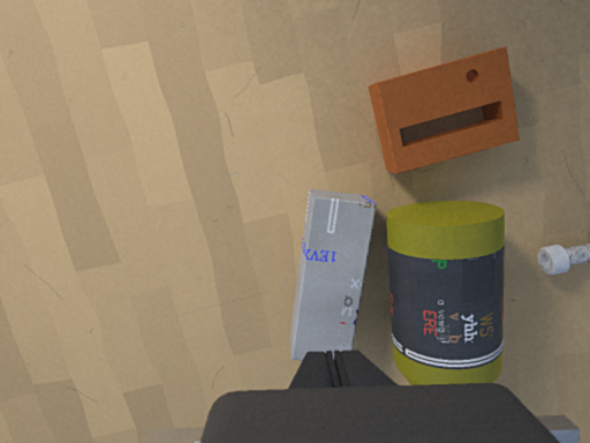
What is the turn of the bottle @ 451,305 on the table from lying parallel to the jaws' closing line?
~85°

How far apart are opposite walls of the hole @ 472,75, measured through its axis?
~0.006 m

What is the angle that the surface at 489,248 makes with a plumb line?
~67°

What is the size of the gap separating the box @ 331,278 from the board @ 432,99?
~0.017 m

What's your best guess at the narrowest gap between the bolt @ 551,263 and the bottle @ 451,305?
~0.039 m

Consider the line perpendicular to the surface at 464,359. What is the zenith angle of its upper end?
~3°

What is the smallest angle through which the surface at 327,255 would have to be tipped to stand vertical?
~90°

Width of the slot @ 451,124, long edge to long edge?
~0.009 m

